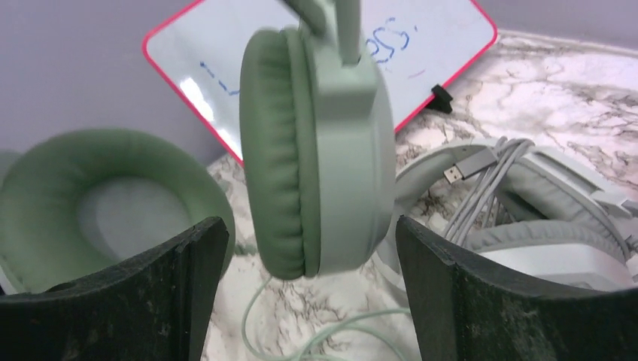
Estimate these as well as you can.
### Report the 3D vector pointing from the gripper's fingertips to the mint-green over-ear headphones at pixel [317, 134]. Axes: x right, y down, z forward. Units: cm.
[0.4, -3.4, -4.7]

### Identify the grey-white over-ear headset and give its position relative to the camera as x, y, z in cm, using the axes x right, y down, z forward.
[15.4, 3.2, 20.8]

